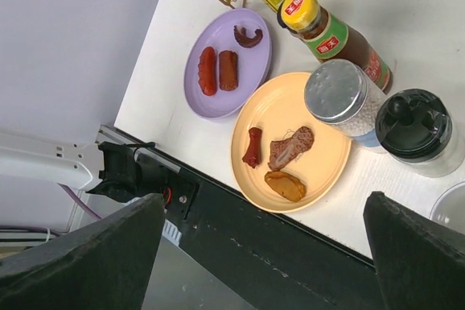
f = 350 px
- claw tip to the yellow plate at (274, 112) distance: 38.8 cm
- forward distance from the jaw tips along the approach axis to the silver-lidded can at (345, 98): 14.9 cm
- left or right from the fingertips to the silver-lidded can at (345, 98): Right
